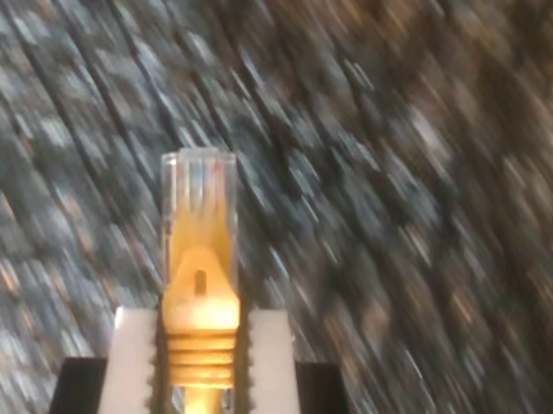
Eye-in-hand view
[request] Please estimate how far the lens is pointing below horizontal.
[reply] Around 64 deg
